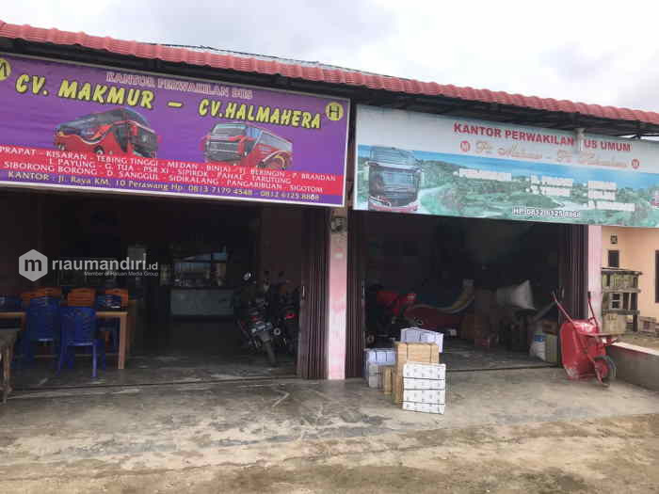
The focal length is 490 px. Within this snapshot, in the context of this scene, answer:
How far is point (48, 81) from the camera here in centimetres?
487

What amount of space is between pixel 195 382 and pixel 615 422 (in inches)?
196

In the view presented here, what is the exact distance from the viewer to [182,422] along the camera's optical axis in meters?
4.91

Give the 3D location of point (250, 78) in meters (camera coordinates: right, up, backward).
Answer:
(-0.87, 1.86, -5.43)

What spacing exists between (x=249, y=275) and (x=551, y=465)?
19.4 feet

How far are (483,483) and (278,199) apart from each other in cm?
341

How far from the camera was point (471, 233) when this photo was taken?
12.4 metres

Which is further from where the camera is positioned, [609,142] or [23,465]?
[609,142]

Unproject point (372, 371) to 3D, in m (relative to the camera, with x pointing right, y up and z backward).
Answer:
(0.56, -1.61, -6.39)

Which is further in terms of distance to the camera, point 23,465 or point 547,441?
point 547,441

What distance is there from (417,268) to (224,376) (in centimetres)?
757

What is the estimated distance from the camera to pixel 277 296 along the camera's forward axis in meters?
8.63

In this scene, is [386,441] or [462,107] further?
[462,107]

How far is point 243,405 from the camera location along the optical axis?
5.54m

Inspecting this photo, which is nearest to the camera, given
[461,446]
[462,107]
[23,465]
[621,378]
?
[23,465]

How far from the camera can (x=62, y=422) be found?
4.84 metres

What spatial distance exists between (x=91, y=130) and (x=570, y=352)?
22.4ft

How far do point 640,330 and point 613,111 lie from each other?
8920 mm

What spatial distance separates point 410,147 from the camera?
6.03 m

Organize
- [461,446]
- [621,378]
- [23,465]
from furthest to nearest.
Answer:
1. [621,378]
2. [461,446]
3. [23,465]

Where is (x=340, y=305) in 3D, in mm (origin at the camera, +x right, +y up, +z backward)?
(147, -792, -6691)

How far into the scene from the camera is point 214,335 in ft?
34.0

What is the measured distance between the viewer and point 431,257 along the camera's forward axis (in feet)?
43.2
